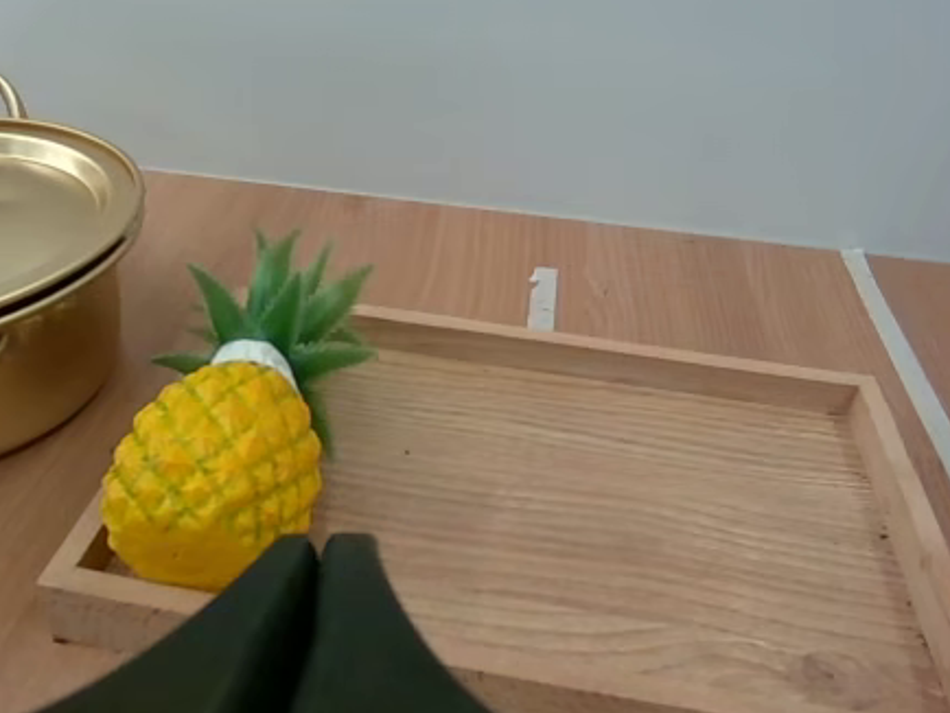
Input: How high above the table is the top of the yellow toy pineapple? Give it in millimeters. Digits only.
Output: 68
